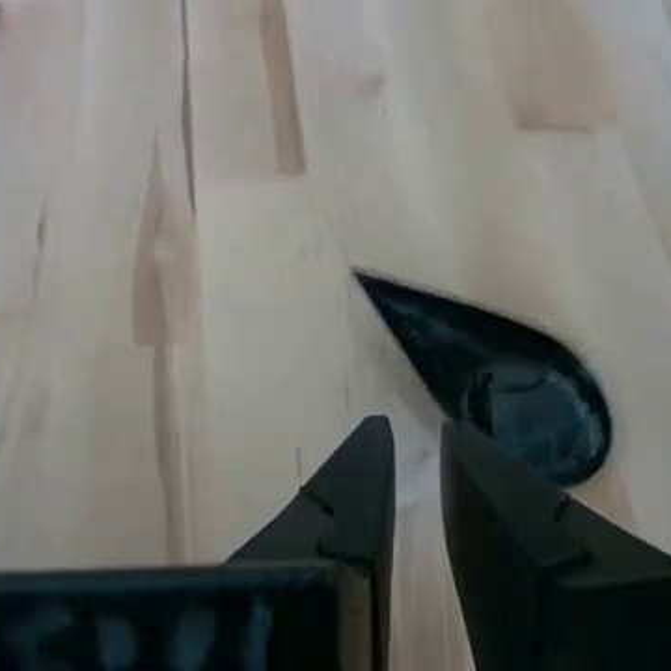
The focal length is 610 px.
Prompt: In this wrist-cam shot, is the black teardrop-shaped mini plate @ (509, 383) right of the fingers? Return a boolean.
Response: True

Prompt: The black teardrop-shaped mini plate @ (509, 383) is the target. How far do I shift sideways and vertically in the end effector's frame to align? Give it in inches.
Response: Go 1.4 in right and 1.0 in down.

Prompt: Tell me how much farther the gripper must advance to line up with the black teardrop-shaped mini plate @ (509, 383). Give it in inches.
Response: About 3.4 in, forward only.

